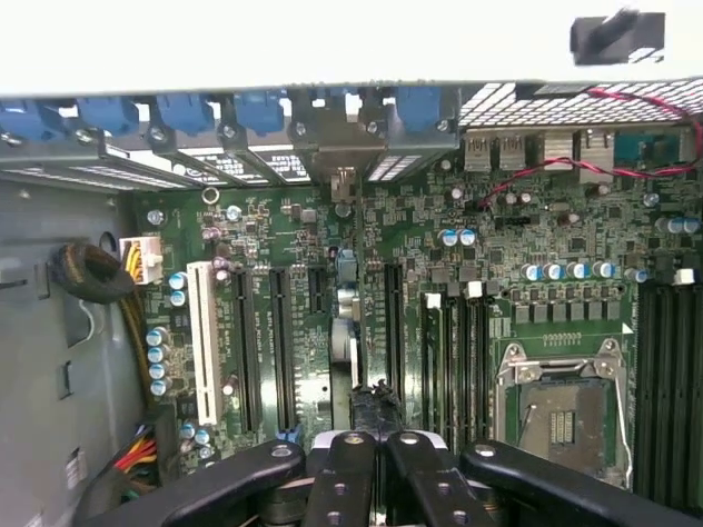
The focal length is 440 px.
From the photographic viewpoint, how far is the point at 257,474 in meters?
0.091

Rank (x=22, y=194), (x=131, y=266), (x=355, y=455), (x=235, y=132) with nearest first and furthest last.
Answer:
(x=355, y=455) → (x=235, y=132) → (x=22, y=194) → (x=131, y=266)

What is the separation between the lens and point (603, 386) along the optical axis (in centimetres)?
24.7

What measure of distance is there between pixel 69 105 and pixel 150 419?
0.538 ft

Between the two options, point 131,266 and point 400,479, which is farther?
point 131,266

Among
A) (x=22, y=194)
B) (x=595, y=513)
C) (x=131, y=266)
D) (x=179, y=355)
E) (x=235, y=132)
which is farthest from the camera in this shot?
(x=179, y=355)

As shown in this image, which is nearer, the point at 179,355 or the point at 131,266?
the point at 131,266

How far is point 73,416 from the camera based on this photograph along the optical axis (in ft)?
0.607

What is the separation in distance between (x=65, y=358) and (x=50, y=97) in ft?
0.440

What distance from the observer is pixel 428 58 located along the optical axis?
8.6 centimetres

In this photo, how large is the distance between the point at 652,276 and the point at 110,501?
0.964 ft

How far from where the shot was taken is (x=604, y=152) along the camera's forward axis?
209 millimetres

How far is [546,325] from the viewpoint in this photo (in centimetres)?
24.5

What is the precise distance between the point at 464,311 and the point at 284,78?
0.182 m

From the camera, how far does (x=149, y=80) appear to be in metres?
0.085

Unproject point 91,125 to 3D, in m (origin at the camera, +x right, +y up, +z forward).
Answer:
(-0.068, 0.036, 0.115)

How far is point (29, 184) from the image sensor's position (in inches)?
6.41

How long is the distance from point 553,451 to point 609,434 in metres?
0.034

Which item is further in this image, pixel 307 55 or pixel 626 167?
pixel 626 167

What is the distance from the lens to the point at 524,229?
0.787 feet

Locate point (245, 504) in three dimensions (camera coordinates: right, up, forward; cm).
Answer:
(-2.2, -5.0, 9.0)

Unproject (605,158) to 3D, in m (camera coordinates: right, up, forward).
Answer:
(0.122, 0.051, 0.210)

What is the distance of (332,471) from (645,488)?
256 mm
